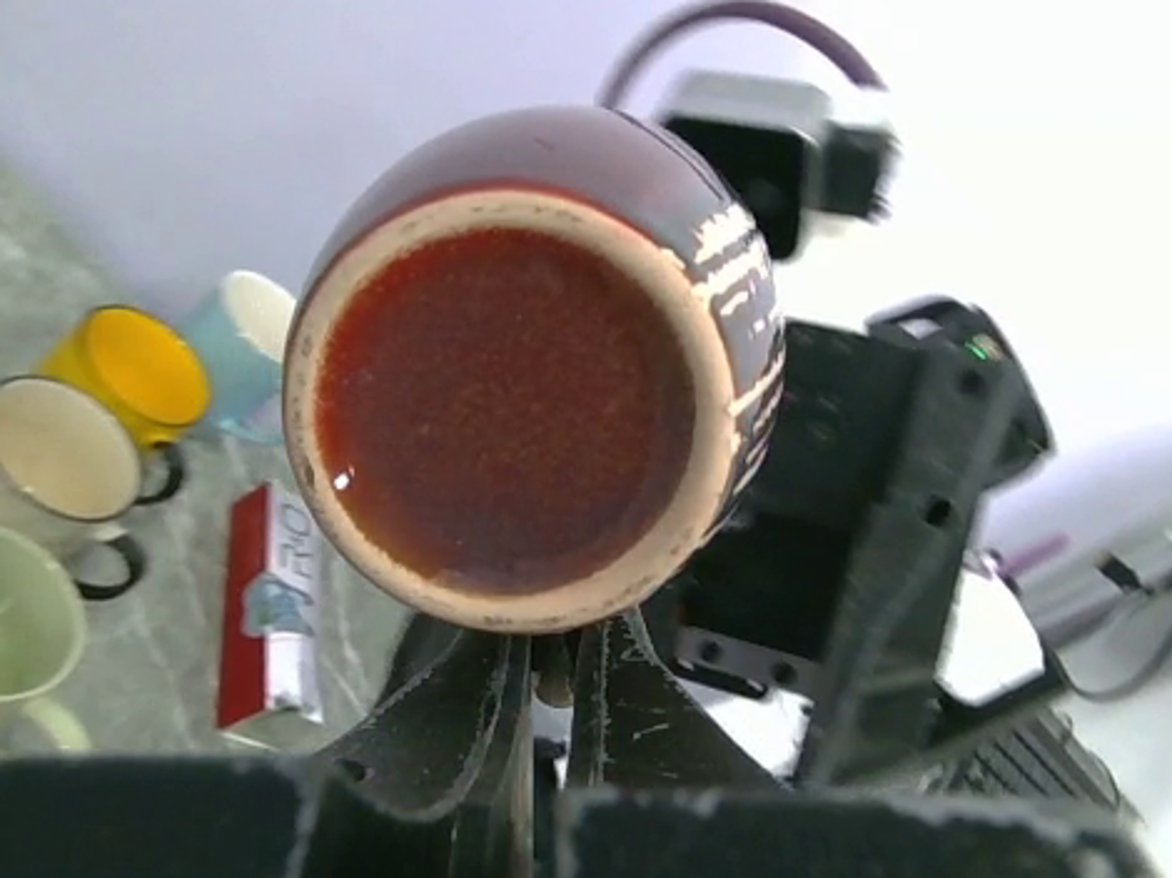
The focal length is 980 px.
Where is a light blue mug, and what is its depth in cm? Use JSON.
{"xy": [233, 330], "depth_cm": 64.5}
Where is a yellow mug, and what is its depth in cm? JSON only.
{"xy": [123, 355], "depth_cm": 58.4}
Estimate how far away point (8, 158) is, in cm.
71.0
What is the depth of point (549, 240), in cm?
8.7
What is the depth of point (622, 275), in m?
0.09
